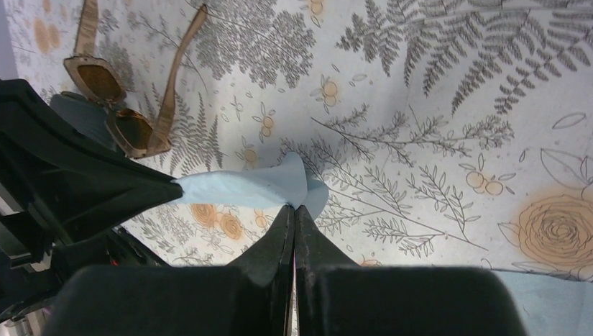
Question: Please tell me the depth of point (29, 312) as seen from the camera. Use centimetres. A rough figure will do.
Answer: I'd estimate 37 centimetres.

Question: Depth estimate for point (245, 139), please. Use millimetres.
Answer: The depth is 267 millimetres.

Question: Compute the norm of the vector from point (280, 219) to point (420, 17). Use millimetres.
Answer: Just about 137 millimetres.

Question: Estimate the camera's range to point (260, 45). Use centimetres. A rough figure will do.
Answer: Somewhere near 23 centimetres.

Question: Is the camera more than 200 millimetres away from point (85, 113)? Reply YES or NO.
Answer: YES

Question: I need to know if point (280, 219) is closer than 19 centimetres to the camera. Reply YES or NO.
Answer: YES

